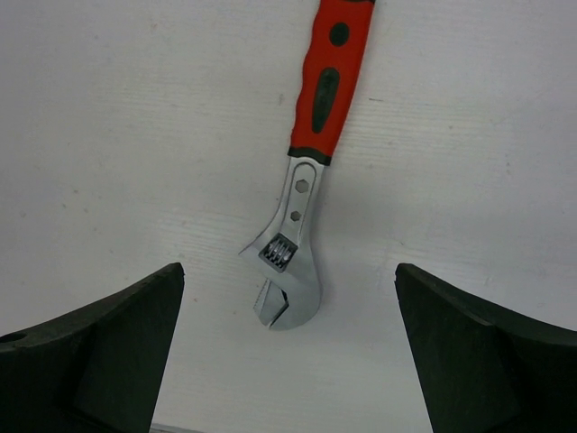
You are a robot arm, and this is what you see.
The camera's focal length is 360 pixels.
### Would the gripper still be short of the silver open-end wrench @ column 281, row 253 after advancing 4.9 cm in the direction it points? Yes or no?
Yes.

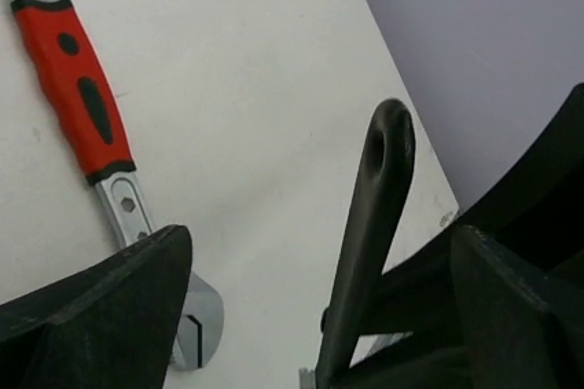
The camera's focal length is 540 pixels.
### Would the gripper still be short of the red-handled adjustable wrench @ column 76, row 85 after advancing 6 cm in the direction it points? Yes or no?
Yes.

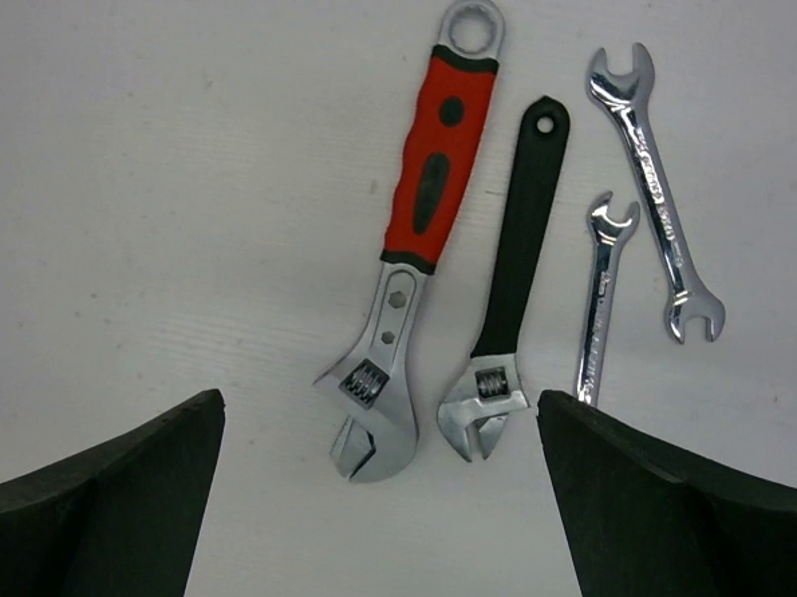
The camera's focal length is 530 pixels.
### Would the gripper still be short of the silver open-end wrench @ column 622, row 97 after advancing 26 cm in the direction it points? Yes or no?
No.

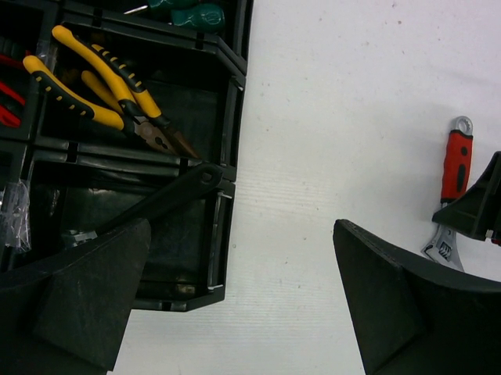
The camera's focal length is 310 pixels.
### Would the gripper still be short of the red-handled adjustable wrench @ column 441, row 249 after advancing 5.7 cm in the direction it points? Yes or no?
Yes.

